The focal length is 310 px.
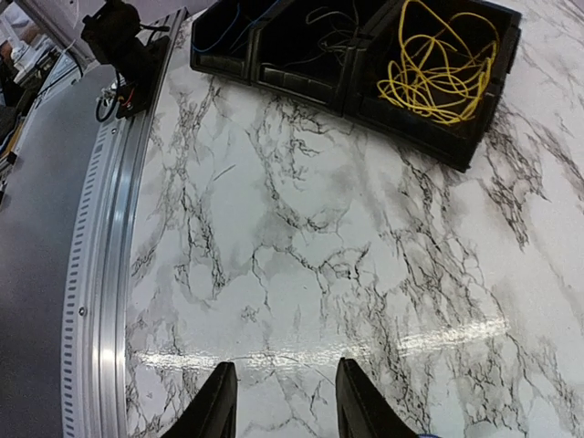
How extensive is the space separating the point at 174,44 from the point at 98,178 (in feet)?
0.926

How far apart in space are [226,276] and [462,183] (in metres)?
0.224

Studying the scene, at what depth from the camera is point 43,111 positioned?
2.042 ft

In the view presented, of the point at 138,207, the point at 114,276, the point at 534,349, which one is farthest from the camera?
the point at 138,207

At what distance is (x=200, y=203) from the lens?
319 millimetres

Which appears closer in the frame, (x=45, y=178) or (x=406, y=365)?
(x=406, y=365)

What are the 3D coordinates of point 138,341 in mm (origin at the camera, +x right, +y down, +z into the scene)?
(-148, 126, 278)

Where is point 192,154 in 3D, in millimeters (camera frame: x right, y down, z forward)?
(-107, -72, 352)

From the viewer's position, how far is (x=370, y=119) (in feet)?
0.838

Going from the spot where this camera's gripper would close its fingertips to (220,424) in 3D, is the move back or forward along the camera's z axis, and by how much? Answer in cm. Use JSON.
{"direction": "back", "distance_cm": 1.7}

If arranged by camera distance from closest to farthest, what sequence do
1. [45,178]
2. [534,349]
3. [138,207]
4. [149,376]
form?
[534,349] < [149,376] < [138,207] < [45,178]

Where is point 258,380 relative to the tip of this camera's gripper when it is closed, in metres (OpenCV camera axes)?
(-0.022, 0.081, 0.137)

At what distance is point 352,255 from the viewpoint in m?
0.250

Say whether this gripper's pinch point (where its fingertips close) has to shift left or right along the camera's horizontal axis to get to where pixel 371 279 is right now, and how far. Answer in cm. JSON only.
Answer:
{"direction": "right", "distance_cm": 6.7}

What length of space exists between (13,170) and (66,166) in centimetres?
30.0

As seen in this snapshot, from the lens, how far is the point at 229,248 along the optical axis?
28.7 cm

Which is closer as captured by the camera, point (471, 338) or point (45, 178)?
point (471, 338)

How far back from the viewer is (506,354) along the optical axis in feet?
0.589

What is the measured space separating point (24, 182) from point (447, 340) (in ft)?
2.485

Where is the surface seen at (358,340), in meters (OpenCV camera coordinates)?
(0.056, 0.094, 0.222)

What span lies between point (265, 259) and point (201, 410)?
207 mm

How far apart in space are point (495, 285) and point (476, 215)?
60mm

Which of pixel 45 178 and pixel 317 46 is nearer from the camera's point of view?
pixel 317 46

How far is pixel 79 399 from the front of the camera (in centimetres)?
27.2

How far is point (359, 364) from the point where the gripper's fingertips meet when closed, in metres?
0.145

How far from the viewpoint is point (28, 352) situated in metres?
0.327

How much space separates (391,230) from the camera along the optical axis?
24.8cm
